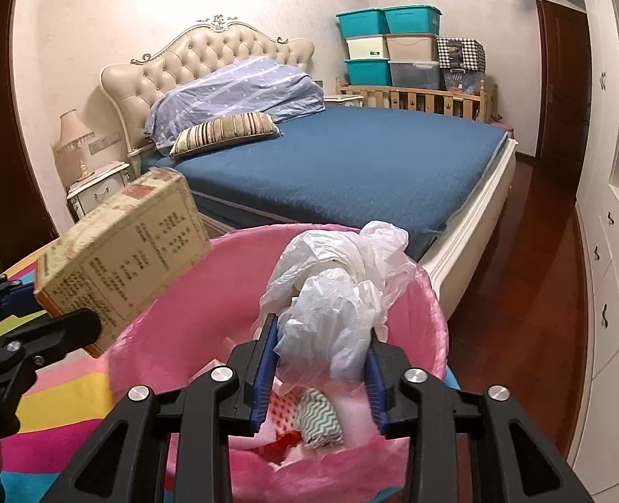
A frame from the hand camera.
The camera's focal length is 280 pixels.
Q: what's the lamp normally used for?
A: it's used to light up the room.
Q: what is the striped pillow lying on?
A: the bed
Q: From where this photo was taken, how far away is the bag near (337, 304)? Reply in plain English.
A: The camera sees the bag near (337, 304) at a depth of 4.0 inches.
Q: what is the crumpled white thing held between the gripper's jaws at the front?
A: a white plastic bag
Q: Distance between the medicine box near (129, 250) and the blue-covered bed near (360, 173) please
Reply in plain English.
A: The straight-line distance between the medicine box near (129, 250) and the blue-covered bed near (360, 173) is 28.6 inches.
